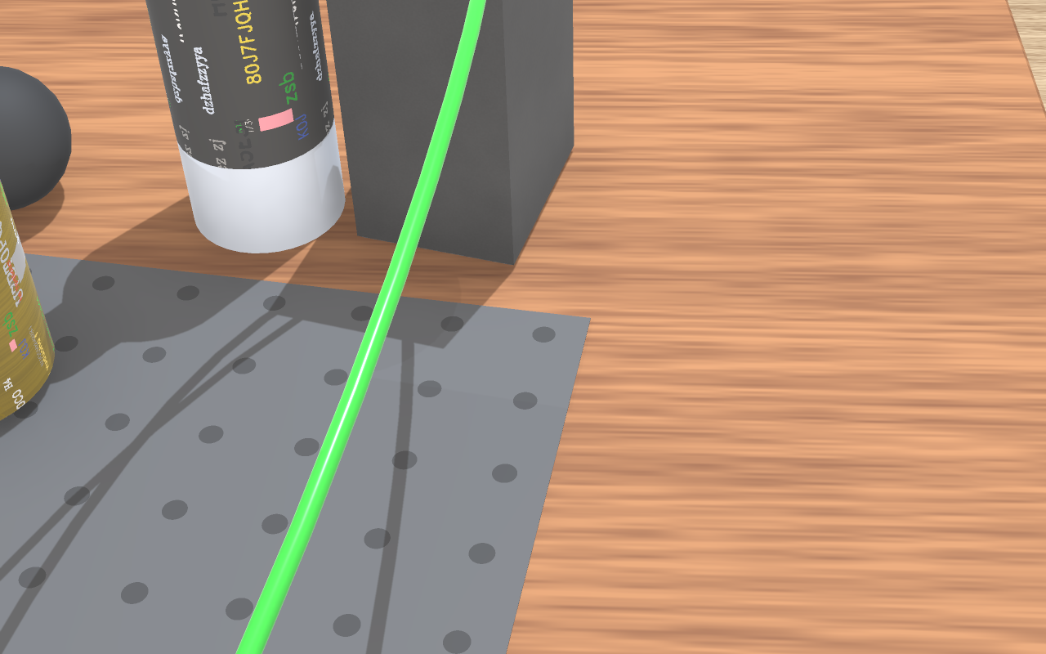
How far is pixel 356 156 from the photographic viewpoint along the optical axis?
1.841ft

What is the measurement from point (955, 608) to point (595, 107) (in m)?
0.28

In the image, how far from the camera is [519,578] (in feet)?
1.53

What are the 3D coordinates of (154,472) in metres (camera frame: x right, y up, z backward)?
(-0.122, -0.048, -0.503)

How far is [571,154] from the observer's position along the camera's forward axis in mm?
627

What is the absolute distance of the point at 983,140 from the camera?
626mm

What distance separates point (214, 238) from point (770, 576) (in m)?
0.26

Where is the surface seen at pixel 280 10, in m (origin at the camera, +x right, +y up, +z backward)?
(-0.083, 0.108, -0.523)

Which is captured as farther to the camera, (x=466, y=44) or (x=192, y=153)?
(x=192, y=153)

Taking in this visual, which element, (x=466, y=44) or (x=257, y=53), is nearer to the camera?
(x=466, y=44)

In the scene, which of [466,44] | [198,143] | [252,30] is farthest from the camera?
[198,143]

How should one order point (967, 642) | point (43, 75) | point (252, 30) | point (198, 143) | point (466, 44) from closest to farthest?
1. point (466, 44)
2. point (967, 642)
3. point (252, 30)
4. point (198, 143)
5. point (43, 75)

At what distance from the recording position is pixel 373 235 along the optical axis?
58.5cm

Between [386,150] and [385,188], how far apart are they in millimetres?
18

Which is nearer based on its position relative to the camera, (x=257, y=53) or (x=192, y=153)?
(x=257, y=53)

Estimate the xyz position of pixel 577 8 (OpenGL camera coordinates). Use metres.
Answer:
(0.025, 0.148, -0.711)

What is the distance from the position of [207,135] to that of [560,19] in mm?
137

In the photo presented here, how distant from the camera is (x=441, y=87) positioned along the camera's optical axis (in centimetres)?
52.8

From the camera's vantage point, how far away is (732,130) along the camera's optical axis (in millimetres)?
636

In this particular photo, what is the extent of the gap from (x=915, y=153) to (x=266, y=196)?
261 mm

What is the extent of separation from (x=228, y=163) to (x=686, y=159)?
18.6 centimetres

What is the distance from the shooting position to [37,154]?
1.907 feet

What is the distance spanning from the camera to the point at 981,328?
54.3 cm
